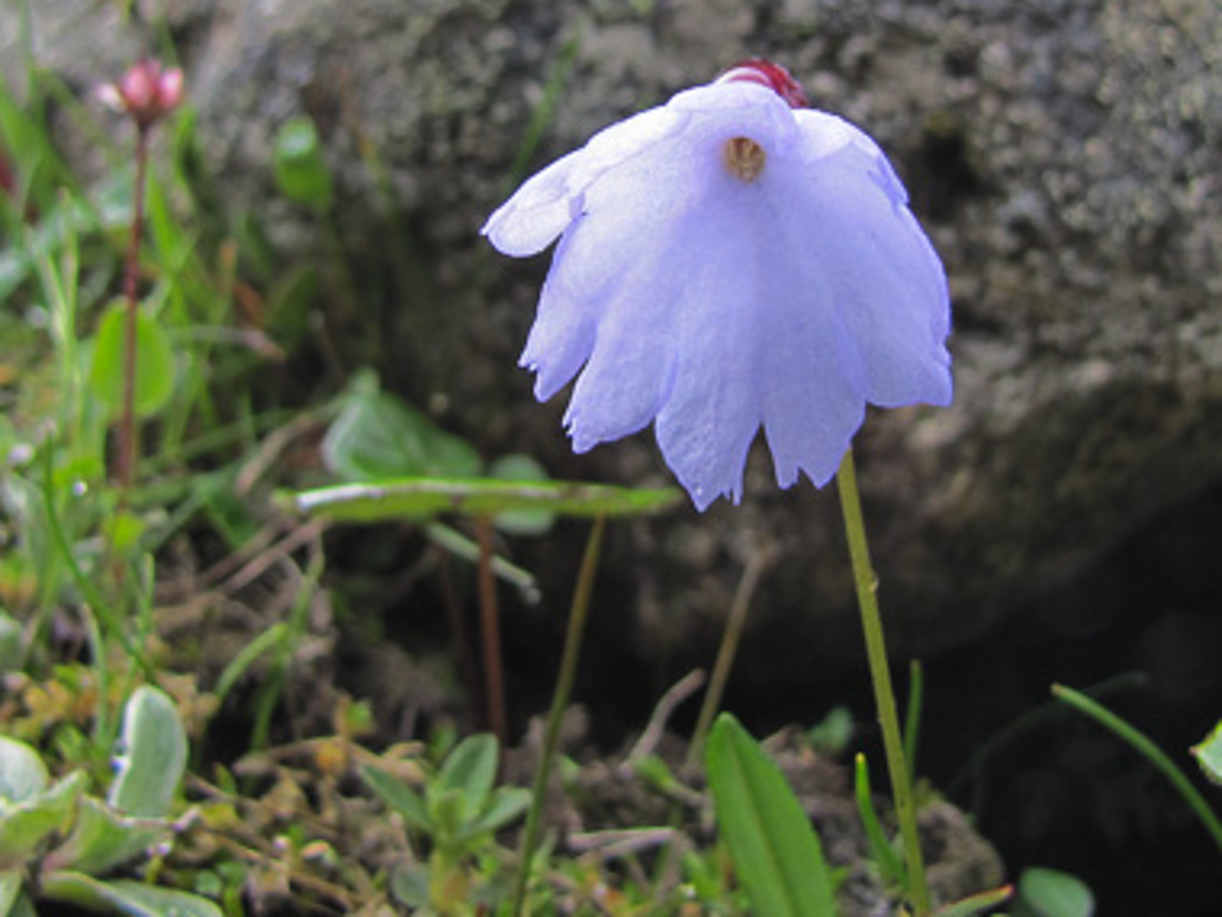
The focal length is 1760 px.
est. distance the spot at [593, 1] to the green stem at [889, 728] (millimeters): 89
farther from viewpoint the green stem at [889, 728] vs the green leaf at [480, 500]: green leaf
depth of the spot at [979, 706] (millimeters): 186
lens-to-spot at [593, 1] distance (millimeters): 178
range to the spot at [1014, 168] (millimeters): 162
